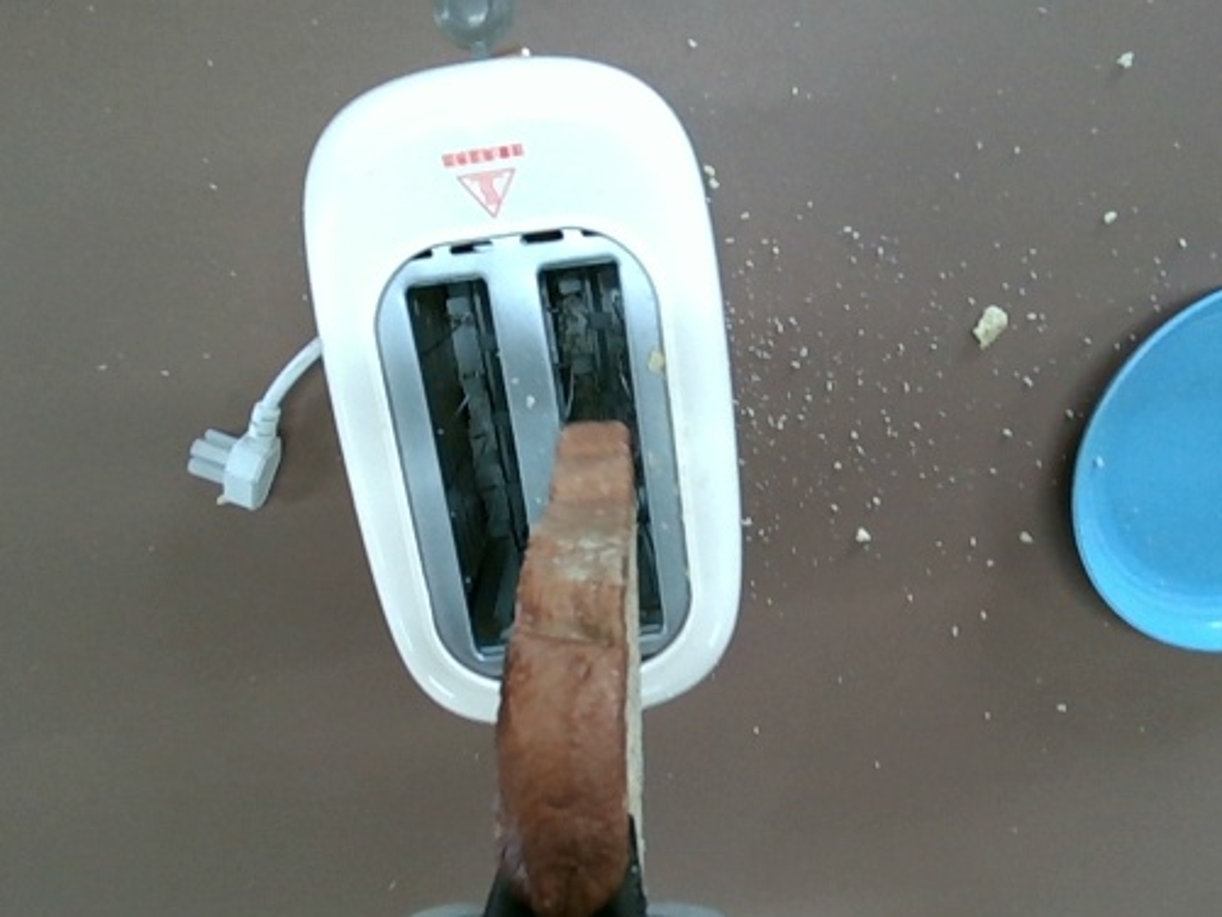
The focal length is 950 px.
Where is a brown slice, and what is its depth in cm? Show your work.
Location: (569, 767)
Opposite edges: (498, 741), (637, 741)
Size in the image = 637 - 498 = 139 px
Real size ~ 2.0 cm
Depth = focal length * real size / size in the image = 950 * 2.0 / 139 = 13.7 cm
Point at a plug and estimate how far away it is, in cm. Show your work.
Location: (240, 462)
Opposite edges: (194, 444), (278, 460)
Size in the image = sqrt((278 - 194)**2 + (460 - 444)**2) = 86 px
Real size ~ 3.8 cm
Depth = focal length * real size / size in the image = 950 * 3.8 / 86 = 42.0 cm
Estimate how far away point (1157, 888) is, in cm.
57.7
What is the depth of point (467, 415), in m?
0.319
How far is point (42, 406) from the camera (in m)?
0.450
